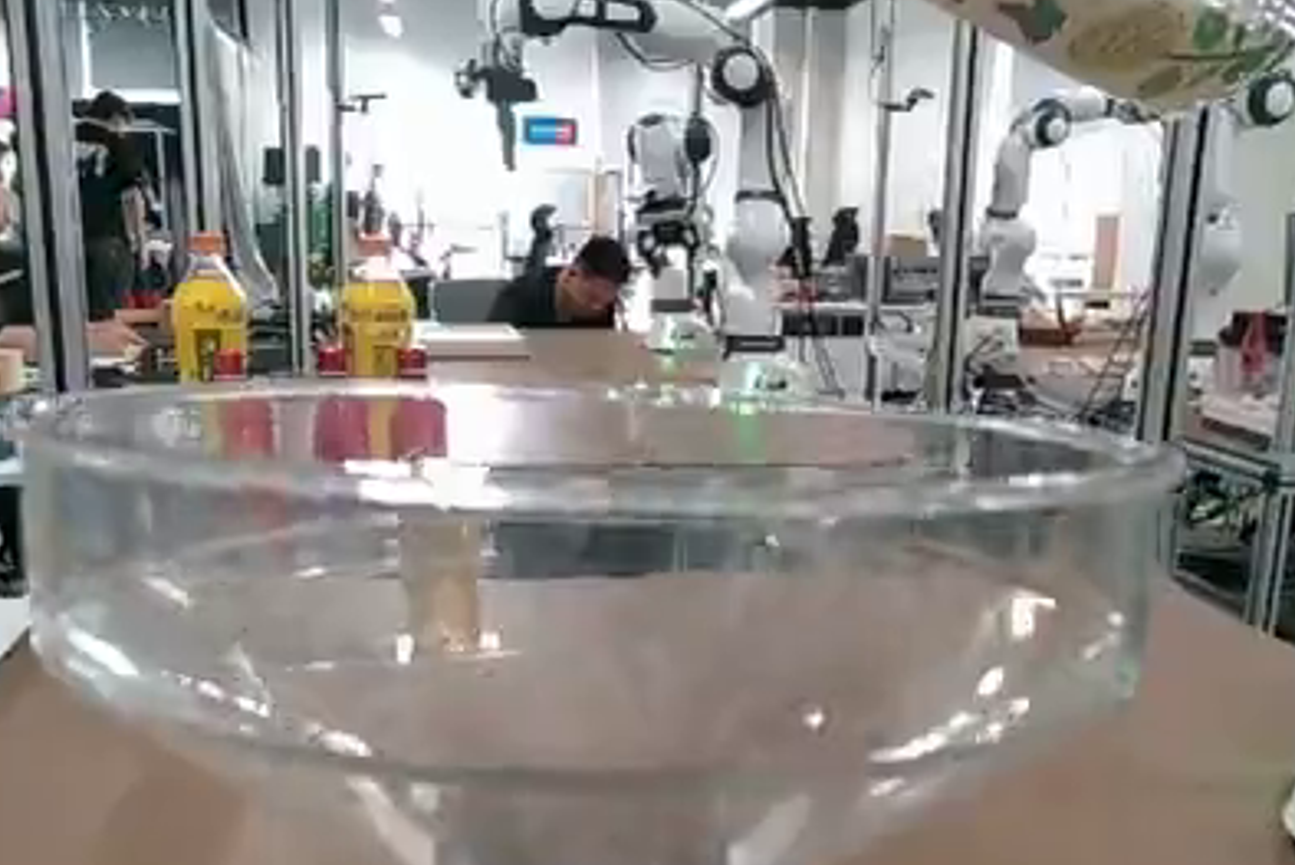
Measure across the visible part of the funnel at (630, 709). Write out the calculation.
Actual size ≈ 8.6 cm
Endpoints: (43, 653), (1015, 746)
Apparent size = sqrt((1015 - 43)^2 + (746 - 653)^2) = 976 px
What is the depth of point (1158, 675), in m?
1.14
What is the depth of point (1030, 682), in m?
0.11
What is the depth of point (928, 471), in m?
0.18
